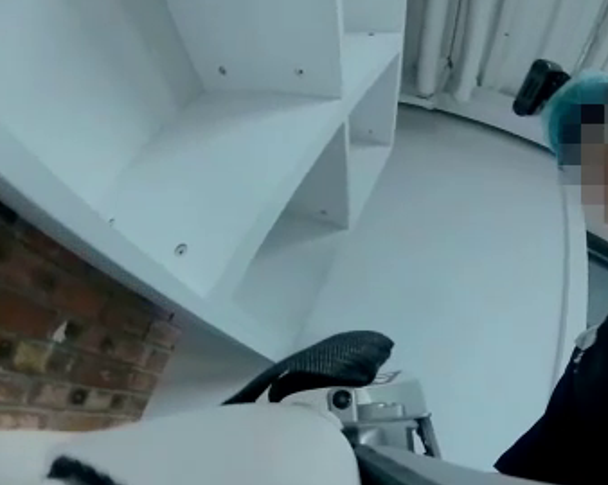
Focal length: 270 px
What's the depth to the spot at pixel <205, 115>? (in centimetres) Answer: 38.6 centimeters
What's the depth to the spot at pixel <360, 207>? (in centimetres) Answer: 63.8 centimeters
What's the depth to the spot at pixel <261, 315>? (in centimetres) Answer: 50.6 centimeters
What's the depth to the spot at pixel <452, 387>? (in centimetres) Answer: 63.2 centimeters
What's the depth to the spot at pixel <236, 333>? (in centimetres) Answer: 27.1 centimeters
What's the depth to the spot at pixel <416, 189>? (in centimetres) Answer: 107.5 centimeters
